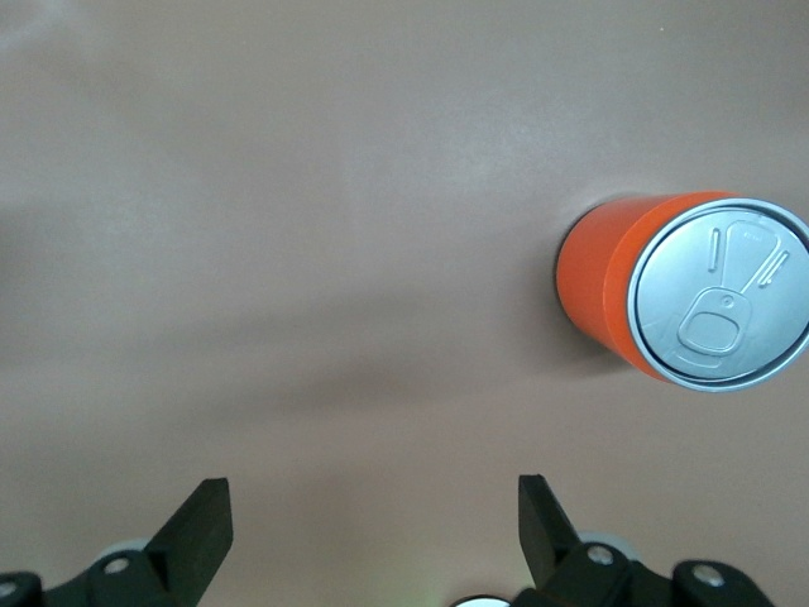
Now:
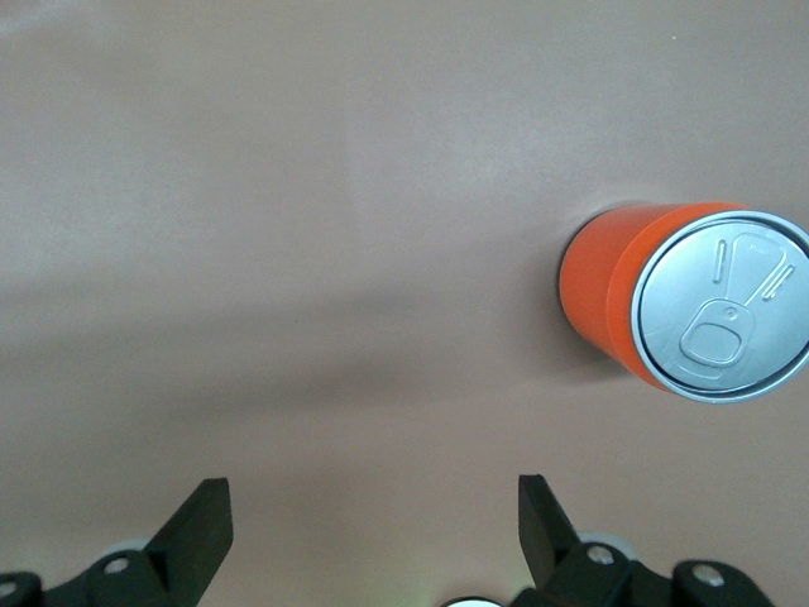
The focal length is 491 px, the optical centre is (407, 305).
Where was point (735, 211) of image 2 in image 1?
[727, 200]
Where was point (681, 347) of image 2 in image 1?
[679, 337]
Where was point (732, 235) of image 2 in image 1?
[725, 223]
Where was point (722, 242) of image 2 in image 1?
[716, 230]
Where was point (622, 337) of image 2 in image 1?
[620, 329]
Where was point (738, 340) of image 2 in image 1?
[736, 328]
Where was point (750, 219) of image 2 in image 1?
[742, 206]
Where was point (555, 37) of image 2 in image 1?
[543, 33]
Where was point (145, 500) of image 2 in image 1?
[152, 509]
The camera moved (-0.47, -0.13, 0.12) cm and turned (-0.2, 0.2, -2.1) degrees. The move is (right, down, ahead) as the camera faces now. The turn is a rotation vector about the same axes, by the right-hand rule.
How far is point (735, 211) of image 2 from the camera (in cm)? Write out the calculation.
In image 1: (727, 200)
Lens distortion: small
With the camera's turn undone = (727, 200) rotated by (0.2, -0.2, 2.1) degrees = (728, 210)
Shift in x = 728 − 735 = -7 px, too small to triangulate
Depth ≈ 39.5 cm
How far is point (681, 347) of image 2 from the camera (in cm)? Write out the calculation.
In image 1: (679, 337)
Lens distortion: small
With the camera's turn undone = (679, 337) rotated by (0.2, -0.2, 2.1) degrees = (675, 345)
Shift in x = 675 − 681 = -6 px, too small to triangulate
Depth ≈ 42.0 cm
